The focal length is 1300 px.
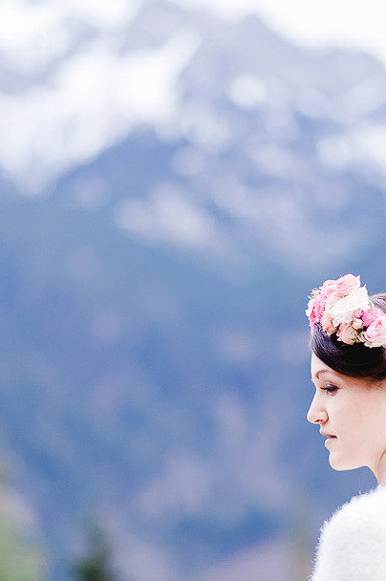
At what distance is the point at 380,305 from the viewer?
244 centimetres

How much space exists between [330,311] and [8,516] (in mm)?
30756

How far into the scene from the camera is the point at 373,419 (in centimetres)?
237

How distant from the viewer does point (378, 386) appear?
238 centimetres

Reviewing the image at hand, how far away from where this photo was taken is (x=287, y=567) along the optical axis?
2626cm

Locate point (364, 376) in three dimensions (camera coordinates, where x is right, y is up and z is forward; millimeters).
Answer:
(314, -159, 2373)

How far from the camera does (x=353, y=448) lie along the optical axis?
7.85 feet

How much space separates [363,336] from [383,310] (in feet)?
0.30

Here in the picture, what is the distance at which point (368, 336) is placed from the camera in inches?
92.2

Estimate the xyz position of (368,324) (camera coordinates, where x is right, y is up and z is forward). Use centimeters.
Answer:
(32, -6, 235)

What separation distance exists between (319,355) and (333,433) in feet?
0.50

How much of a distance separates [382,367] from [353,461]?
0.19m

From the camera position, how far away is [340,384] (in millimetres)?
2405

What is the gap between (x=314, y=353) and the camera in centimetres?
247

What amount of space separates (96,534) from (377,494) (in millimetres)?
30618

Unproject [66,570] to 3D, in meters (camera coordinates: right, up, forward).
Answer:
(-3.31, -7.31, 33.89)

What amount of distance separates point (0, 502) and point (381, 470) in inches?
1251

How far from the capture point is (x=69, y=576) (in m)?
34.4
